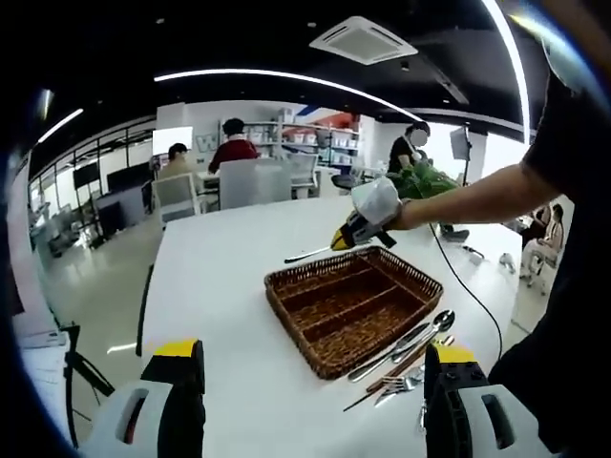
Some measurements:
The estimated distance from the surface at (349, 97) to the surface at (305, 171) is 144 inches.
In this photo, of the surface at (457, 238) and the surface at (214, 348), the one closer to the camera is the surface at (214, 348).
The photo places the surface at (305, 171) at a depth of 118 inches.
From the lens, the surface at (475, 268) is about 23 inches away.
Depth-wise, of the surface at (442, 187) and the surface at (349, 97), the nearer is the surface at (442, 187).
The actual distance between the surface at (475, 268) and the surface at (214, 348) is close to 33 inches.
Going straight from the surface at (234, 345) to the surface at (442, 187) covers 34 inches.
